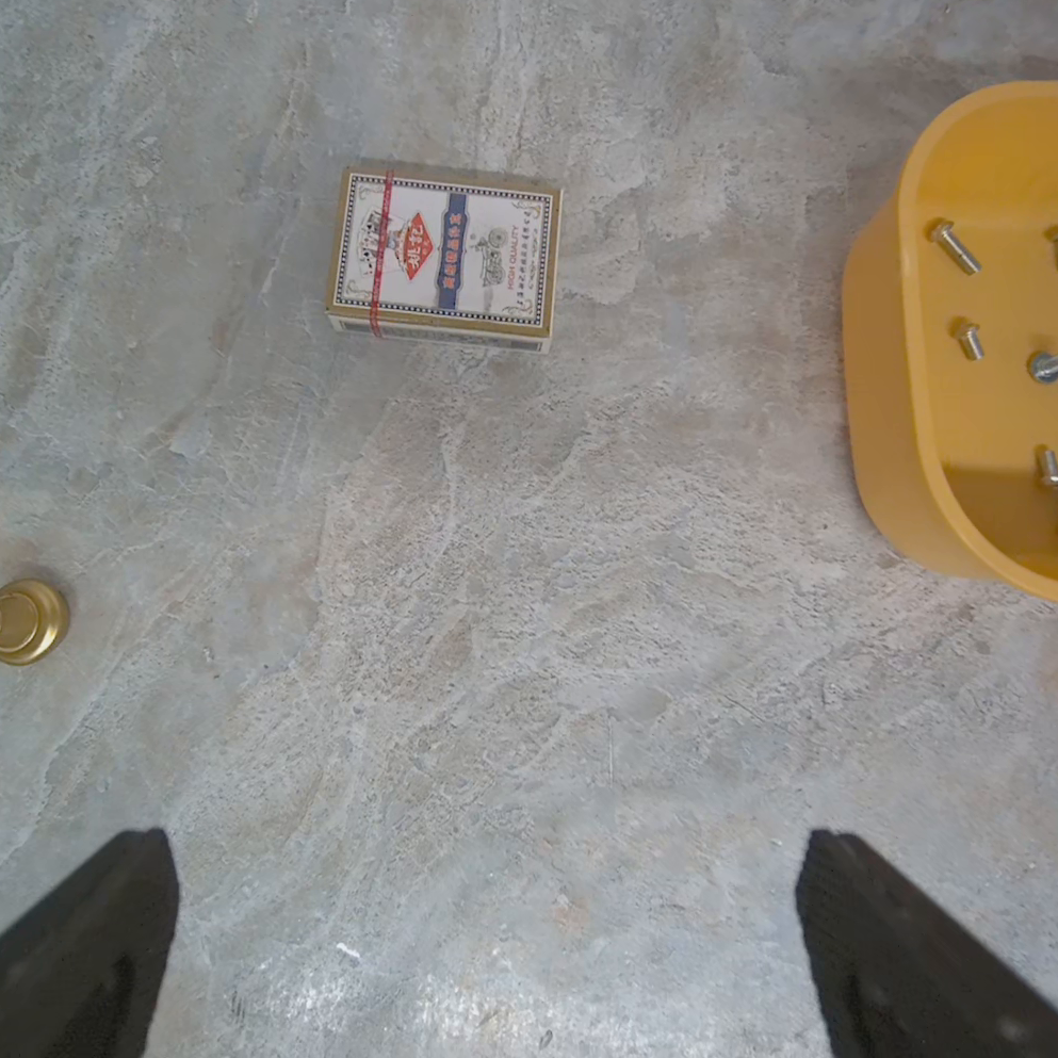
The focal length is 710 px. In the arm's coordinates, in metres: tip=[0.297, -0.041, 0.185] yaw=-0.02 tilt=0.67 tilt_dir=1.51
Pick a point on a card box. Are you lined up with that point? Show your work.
Card box: at (443, 257)
Going straight down, the gripper lands at: (476, 698)
Gap right in the image ~ -0.013 m
Gap up in the image ~ 0.155 m
Image right, in the arm's axes = (cos(yaw), sin(yaw)) = (cos(-0.02), sin(-0.02)) = (1.000, -0.020)
Image up, in the arm's axes = (-sin(yaw), cos(yaw)) = (0.020, 1.000)
Move = gap right * image right + gap up * image up = -0.013 * (1.000, -0.020) + 0.155 * (0.020, 1.000) = (-0.010, 0.155) m
Goal = tip + move = (0.297, -0.041) + (-0.010, 0.155) = (0.287, 0.114) m
Distance to move = sqrt((-0.010)**2 + 0.155**2) = 0.155 m
Lined up (within 0.02 m)? 0.155 >= 0.02, so no
